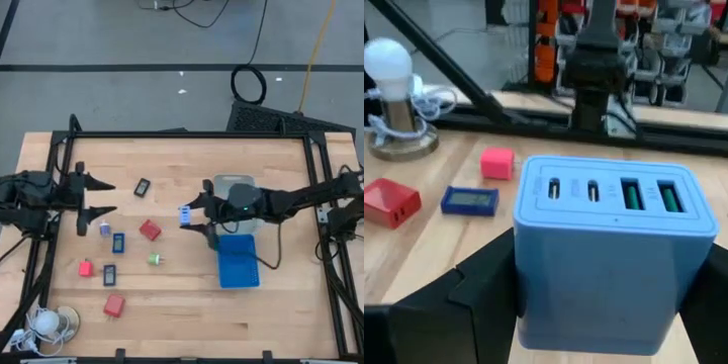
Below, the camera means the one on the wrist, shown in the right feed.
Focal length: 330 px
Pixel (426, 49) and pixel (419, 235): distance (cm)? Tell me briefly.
27.8 cm
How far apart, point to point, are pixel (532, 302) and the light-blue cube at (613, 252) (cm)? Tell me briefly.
Estimated: 2.7 cm.
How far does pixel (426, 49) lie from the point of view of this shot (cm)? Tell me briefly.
It's 47.9 cm away.
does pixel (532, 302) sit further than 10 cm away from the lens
No.
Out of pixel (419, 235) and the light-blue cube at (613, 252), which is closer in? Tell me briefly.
The light-blue cube at (613, 252), by the look of it.
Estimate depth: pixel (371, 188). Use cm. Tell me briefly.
Close to 37.5 cm.
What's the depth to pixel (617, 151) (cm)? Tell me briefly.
51.8 cm or so.
